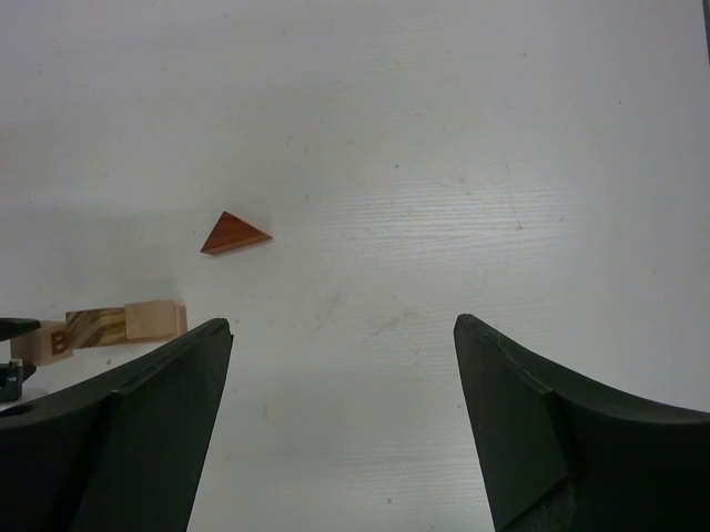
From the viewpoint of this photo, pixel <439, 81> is 16 inches away.
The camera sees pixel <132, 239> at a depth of 16 inches.
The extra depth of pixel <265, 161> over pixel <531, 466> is 13 inches.
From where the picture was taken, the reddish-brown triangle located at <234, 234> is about 15 inches away.
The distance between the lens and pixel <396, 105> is 16 inches.
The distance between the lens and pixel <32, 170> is 16 inches.
